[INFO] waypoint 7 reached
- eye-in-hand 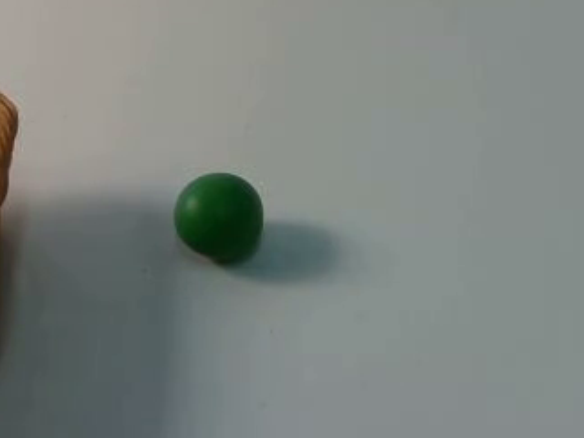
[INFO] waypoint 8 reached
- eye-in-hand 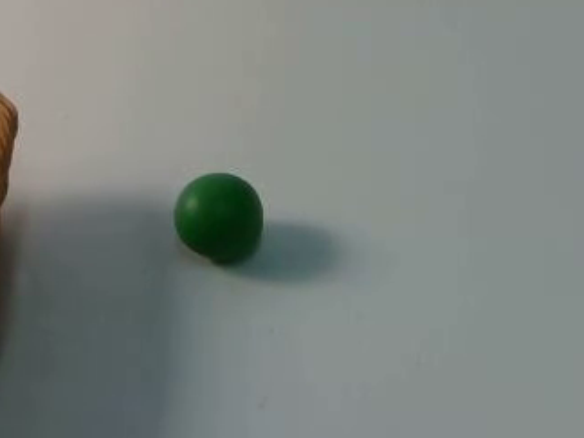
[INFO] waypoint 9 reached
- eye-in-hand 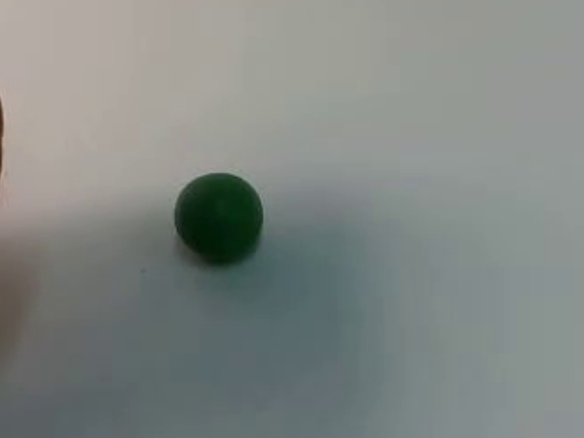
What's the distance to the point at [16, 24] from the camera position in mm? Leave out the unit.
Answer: 742
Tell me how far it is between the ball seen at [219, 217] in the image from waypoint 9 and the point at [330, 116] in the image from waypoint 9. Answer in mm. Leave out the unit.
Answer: 131
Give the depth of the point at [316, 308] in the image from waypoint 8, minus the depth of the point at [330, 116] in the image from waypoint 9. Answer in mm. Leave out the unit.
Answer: -109
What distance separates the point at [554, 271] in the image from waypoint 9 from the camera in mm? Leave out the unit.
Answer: 531
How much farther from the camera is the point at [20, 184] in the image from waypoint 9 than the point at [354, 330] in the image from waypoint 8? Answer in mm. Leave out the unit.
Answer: 105
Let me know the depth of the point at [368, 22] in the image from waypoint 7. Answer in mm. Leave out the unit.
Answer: 703
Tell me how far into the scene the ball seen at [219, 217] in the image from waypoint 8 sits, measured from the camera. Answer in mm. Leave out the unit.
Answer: 538
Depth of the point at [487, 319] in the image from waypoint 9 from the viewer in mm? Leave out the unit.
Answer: 513
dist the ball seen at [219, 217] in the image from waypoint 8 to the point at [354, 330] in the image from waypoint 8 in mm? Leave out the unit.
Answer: 87
